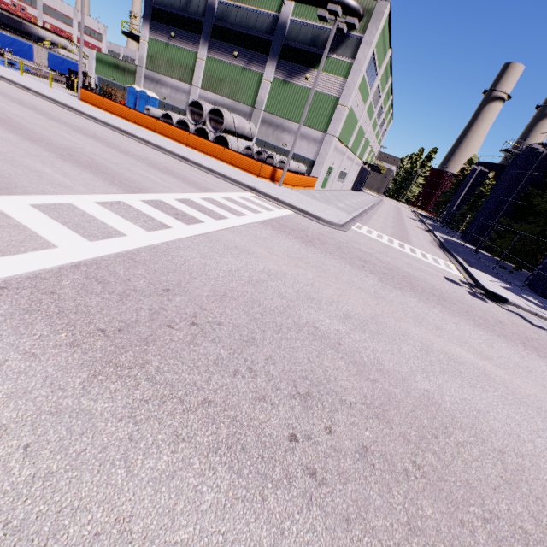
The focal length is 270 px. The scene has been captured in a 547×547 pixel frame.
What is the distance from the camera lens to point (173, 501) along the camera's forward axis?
225 cm

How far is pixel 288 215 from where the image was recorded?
43.9 ft

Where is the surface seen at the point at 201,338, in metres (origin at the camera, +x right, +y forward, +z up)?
(-1.05, 3.99, -0.95)

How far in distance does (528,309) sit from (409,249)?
640 cm

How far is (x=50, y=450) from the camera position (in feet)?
7.43

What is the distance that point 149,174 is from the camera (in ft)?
36.7

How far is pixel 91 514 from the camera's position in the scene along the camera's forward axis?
2020 mm

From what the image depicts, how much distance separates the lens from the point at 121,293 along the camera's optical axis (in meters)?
4.27

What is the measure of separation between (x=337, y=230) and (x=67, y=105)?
69.1 feet

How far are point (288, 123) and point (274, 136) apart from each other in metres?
1.79

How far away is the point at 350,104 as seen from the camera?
979 inches

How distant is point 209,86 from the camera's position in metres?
29.0

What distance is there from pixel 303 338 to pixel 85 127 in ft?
59.2

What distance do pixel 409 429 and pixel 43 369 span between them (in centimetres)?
456

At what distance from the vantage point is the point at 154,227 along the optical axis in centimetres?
682

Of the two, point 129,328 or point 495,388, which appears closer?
point 129,328

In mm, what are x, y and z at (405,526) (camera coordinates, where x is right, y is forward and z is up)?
(1300, 2693, -2487)

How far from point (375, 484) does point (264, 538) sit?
139 centimetres

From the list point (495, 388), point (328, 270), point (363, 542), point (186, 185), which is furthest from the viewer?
point (186, 185)

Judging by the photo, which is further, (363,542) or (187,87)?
(187,87)

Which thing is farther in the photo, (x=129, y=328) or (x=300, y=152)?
(x=300, y=152)

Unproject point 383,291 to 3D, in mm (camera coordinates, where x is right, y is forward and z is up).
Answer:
(3413, 8500, -545)

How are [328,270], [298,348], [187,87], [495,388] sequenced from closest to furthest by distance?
[298,348] → [495,388] → [328,270] → [187,87]
